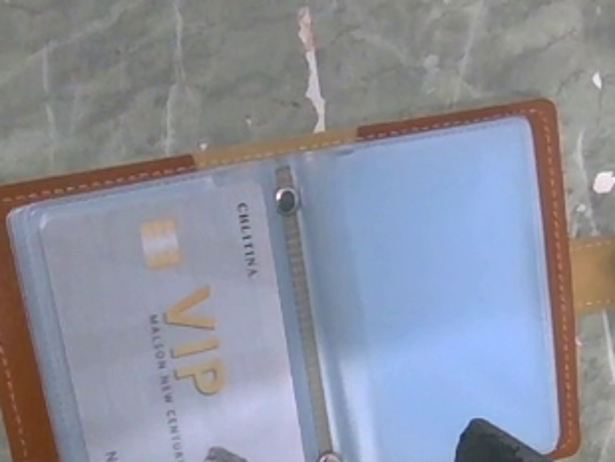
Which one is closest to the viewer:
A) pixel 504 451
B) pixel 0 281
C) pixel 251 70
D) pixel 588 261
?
pixel 504 451

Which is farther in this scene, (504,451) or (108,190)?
(108,190)

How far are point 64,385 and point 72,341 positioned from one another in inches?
0.43

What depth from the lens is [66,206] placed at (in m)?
0.199

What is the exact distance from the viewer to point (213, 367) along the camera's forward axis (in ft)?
0.689

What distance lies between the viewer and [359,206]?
22.4 centimetres

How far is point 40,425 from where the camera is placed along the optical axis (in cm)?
20.2

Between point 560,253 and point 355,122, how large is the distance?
0.070 m

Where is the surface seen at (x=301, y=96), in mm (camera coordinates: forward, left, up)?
(226, 2, 34)

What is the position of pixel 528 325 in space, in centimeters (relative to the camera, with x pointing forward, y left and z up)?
(23.9, -6.0, -2.6)

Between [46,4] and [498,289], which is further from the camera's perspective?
[498,289]

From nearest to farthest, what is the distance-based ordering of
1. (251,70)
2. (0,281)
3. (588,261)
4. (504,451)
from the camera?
(504,451), (0,281), (251,70), (588,261)

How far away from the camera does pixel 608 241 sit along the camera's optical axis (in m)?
0.256

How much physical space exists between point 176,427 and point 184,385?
11 millimetres

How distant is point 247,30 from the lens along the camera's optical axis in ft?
0.725

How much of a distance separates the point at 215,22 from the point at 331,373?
3.70 inches

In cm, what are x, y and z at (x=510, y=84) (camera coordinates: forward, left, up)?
(24.6, -5.5, 3.9)

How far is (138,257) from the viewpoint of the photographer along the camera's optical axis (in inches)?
8.02

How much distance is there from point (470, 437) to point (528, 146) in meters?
0.117

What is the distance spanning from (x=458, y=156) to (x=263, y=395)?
0.262 ft

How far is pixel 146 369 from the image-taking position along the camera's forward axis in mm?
204

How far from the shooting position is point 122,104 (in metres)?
0.212
